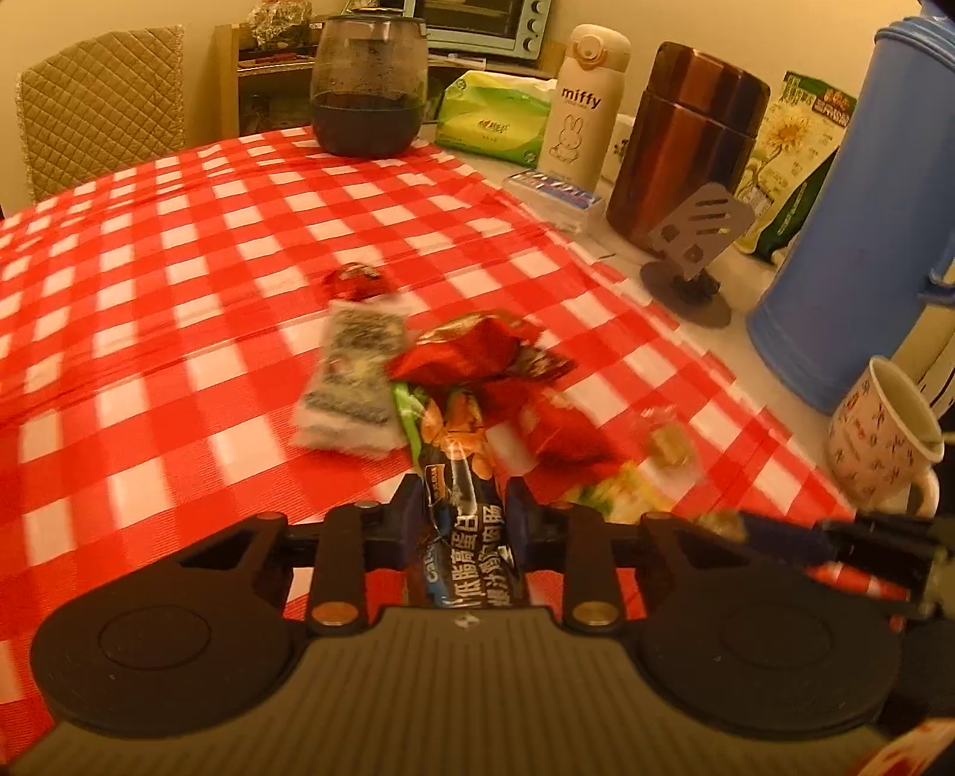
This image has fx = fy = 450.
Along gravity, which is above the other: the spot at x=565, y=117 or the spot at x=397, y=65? The spot at x=397, y=65.
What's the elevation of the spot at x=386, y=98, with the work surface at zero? 68 mm.
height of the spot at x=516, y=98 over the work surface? 74 mm.
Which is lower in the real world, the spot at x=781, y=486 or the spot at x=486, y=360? The spot at x=781, y=486.
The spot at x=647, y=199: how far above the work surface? 42 mm.
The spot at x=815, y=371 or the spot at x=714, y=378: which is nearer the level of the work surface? The spot at x=714, y=378.
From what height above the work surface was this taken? 163 mm.
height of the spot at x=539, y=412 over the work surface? 25 mm.
